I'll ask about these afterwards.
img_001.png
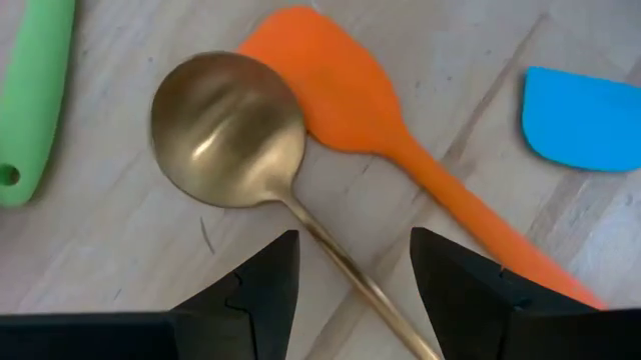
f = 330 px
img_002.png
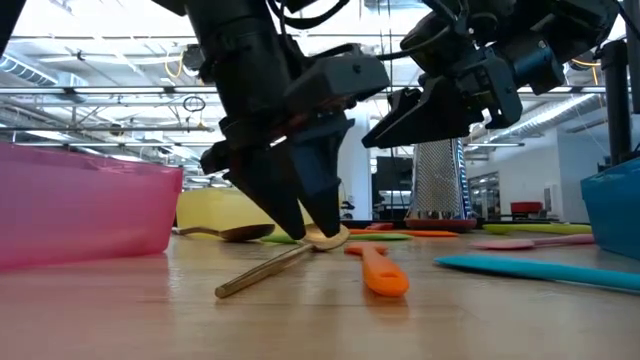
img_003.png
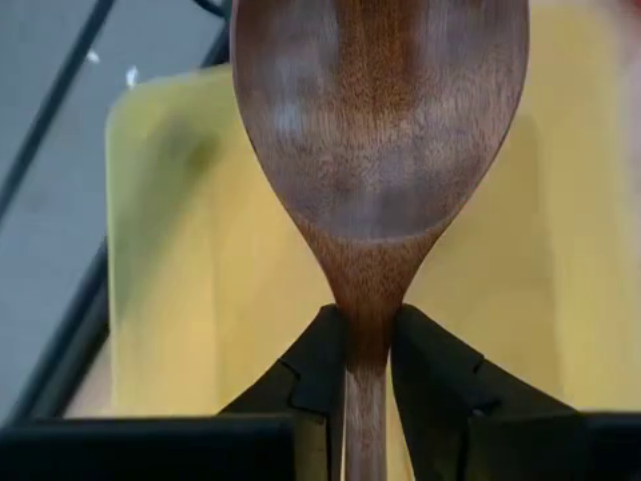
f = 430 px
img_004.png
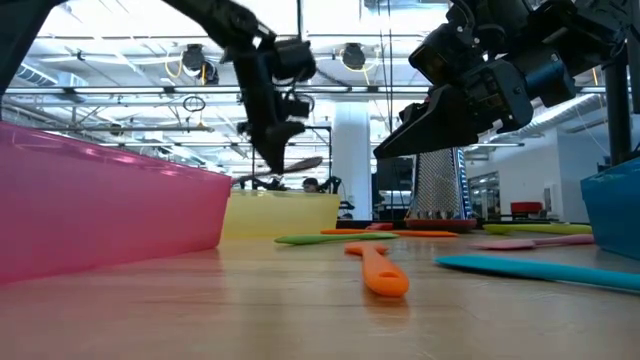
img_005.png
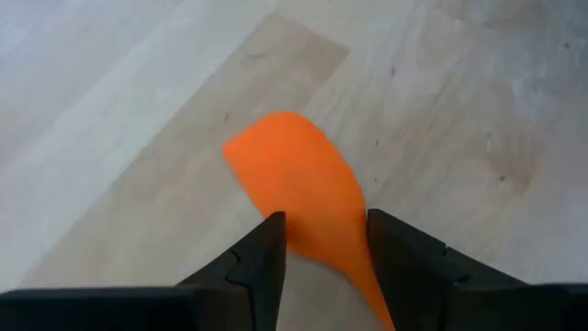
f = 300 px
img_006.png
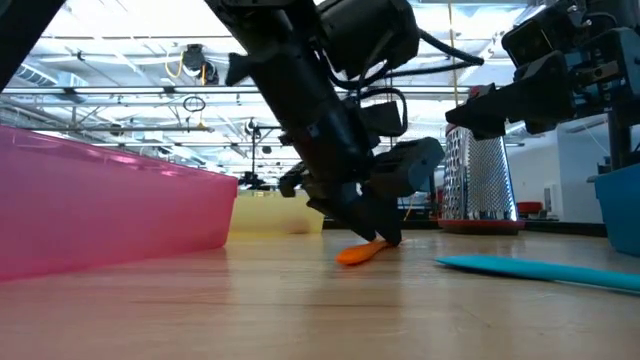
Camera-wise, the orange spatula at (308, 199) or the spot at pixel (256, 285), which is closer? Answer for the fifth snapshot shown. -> the spot at pixel (256, 285)
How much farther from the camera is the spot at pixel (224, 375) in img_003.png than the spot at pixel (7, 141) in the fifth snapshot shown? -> 4 in
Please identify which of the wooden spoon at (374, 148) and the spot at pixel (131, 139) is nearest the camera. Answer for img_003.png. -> the wooden spoon at (374, 148)
